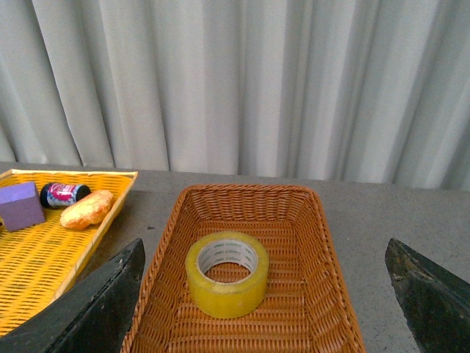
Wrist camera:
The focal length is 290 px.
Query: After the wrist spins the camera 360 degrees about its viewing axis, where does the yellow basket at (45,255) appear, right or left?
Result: Left
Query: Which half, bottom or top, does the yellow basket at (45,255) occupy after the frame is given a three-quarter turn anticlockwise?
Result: Top
